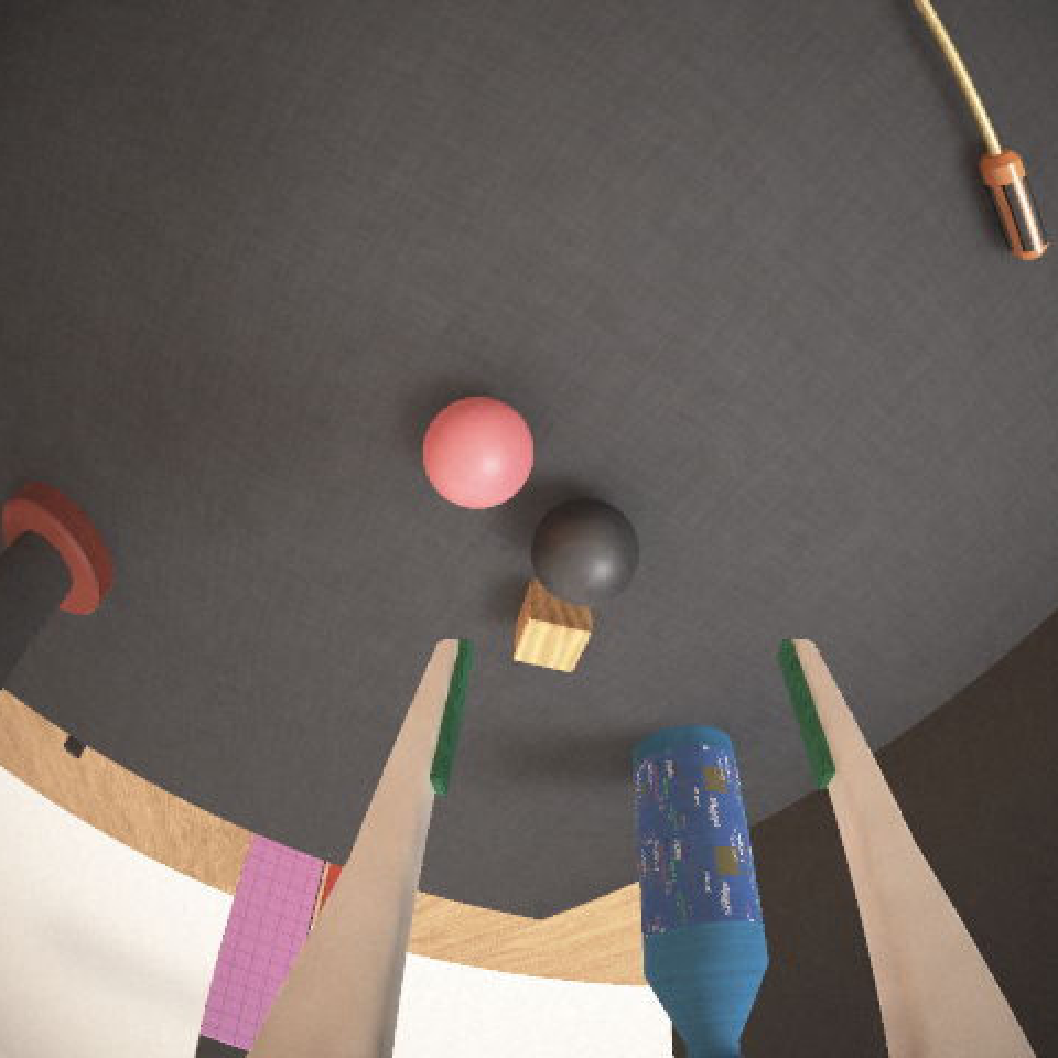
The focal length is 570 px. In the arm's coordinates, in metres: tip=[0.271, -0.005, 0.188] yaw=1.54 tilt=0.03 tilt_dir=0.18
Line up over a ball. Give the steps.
Ball: pixel (585, 552)
Going straight down, the gripper lands at: (612, 445)
Error right in the image ≈ -0.010 m
Error up in the image ≈ -0.023 m
Image right, in the arm's axes = (cos(yaw), sin(yaw)) = (cos(1.54), sin(1.54)) = (0.031, 1.000)
Image up, in the arm's axes = (-sin(yaw), cos(yaw)) = (-1.000, 0.031)
Move = error right × image right + error up × image up = -0.010 × (0.031, 1.000) + (-0.023) × (-1.000, 0.031) = (0.023, -0.011) m
Goal = tip + move = (0.271, -0.005) + (0.023, -0.011) = (0.294, -0.016) m
Length of the move = √(0.023² + (-0.011)²) = 0.025 m
Lined up to begin with (within 0.02 m)? 0.025 ≥ 0.02, so no
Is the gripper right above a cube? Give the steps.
Cube: pixel (549, 631)
Going straight down, the gripper lands at: (612, 445)
Error right in the image ≈ -0.025 m
Error up in the image ≈ -0.075 m
Image right, in the arm's axes = (cos(yaw), sin(yaw)) = (cos(1.54), sin(1.54)) = (0.031, 1.000)
Image up, in the arm's axes = (-sin(yaw), cos(yaw)) = (-1.000, 0.031)
Move = error right × image right + error up × image up = -0.025 × (0.031, 1.000) + (-0.075) × (-1.000, 0.031) = (0.074, -0.027) m
Goal = tip + move = (0.271, -0.005) + (0.074, -0.027) = (0.345, -0.032) m
Length of the move = √(0.074² + (-0.027)²) = 0.079 m
Lined up (within 0.02 m)? 0.079 ≥ 0.02, so no
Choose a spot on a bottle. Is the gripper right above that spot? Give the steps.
Bottle: pixel (697, 887)
Going straight down, the gripper lands at: (612, 445)
Error right in the image ≈ 0.047 m
Error up in the image ≈ -0.189 m
Image right, in the arm's axes = (cos(yaw), sin(yaw)) = (cos(1.54), sin(1.54)) = (0.031, 1.000)
Image up, in the arm's axes = (-sin(yaw), cos(yaw)) = (-1.000, 0.031)
Move = error right × image right + error up × image up = 0.047 × (0.031, 1.000) + (-0.189) × (-1.000, 0.031) = (0.190, 0.041) m
Goal = tip + move = (0.271, -0.005) + (0.190, 0.041) = (0.461, 0.036) m
Length of the move = √(0.190² + 0.041²) = 0.194 m
Lined up (within 0.02 m)? 0.194 ≥ 0.02, so no
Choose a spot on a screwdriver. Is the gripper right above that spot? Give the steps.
Screwdriver: pixel (995, 162)
Going straight down, the gripper lands at: (612, 445)
Error right in the image ≈ 0.133 m
Error up in the image ≈ 0.129 m
Image right, in the arm's axes = (cos(yaw), sin(yaw)) = (cos(1.54), sin(1.54)) = (0.031, 1.000)
Image up, in the arm's axes = (-sin(yaw), cos(yaw)) = (-1.000, 0.031)
Move = error right × image right + error up × image up = 0.133 × (0.031, 1.000) + 0.129 × (-1.000, 0.031) = (-0.125, 0.137) m
Goal = tip + move = (0.271, -0.005) + (-0.125, 0.137) = (0.146, 0.132) m
Length of the move = √((-0.125)² + 0.137²) = 0.185 m
Lined up (within 0.02 m)? 0.185 ≥ 0.02, so no
